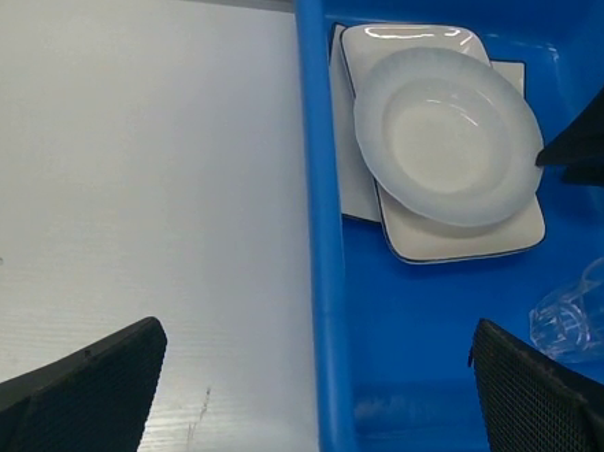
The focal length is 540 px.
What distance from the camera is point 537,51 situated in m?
0.62

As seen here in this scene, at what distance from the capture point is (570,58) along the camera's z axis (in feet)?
2.00

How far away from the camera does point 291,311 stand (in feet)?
1.50

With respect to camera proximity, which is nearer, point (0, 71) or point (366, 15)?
point (0, 71)

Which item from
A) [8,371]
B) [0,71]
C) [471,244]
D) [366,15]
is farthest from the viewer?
[366,15]

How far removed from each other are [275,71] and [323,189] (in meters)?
0.24

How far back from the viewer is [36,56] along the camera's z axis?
513mm

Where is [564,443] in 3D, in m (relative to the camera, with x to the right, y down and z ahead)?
(0.043, 0.035, 0.082)

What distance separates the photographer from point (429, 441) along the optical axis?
0.42 meters

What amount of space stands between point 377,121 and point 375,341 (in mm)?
191

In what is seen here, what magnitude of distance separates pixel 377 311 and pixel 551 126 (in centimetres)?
30.3

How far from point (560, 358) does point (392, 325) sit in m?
0.17

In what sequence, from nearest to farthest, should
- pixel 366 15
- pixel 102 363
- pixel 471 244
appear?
pixel 102 363, pixel 471 244, pixel 366 15

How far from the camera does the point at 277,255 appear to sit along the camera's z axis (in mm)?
474

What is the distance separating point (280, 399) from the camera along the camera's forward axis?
0.43 m

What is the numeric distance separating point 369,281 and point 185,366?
17.1 cm

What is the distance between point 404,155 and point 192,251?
20.4 centimetres

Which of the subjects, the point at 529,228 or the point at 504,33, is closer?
the point at 529,228

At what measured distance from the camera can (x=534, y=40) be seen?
2.030 ft

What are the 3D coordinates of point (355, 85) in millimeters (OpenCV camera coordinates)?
(50, -129, 506)

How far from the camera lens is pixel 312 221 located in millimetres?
342

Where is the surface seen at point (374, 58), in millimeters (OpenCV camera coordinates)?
(69, -158, 517)

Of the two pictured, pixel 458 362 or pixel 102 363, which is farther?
pixel 458 362
